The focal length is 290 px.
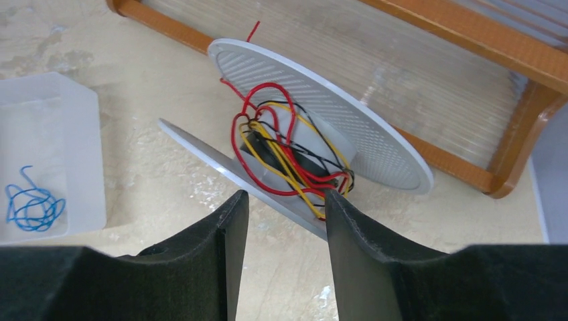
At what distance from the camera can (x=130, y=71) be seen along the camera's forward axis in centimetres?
35.8

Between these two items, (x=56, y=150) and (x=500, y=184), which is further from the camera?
(x=56, y=150)

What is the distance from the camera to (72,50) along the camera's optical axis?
36.3 cm

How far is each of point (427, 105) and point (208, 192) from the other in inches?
10.84

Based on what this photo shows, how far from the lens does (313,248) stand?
0.33 metres

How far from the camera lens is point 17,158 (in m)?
0.35

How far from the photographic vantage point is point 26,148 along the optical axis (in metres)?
0.35

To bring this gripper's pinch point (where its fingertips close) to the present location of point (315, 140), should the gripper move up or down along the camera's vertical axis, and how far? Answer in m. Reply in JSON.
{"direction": "up", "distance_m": 0.031}

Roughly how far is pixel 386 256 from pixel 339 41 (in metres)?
0.33

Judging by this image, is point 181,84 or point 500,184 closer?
point 500,184

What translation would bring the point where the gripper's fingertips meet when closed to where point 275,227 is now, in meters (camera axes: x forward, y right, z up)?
(0.182, -0.014, -0.056)

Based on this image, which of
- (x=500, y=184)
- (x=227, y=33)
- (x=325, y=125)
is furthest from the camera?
(x=227, y=33)

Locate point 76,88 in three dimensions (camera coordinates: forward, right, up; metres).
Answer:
(0.319, -0.237, 0.085)

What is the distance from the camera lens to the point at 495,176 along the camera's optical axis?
12.06 inches

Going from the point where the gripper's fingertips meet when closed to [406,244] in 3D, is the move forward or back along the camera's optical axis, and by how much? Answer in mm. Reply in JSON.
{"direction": "back", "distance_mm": 71}

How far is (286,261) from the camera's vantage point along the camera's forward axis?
328 mm

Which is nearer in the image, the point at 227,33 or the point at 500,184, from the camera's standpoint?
the point at 500,184

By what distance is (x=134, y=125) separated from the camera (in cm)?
35.0

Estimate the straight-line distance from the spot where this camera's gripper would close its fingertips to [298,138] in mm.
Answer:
49

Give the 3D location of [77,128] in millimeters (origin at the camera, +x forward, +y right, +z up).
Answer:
(311, -230, 40)

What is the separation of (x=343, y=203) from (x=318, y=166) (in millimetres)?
68

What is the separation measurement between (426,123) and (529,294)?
340 mm

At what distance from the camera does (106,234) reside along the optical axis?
33.8 centimetres

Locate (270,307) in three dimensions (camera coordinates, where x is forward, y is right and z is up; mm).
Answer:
(323, -21, -159)

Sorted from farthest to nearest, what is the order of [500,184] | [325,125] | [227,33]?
[227,33]
[500,184]
[325,125]

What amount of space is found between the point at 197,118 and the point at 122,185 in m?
0.12

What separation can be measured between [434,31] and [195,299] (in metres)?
0.21
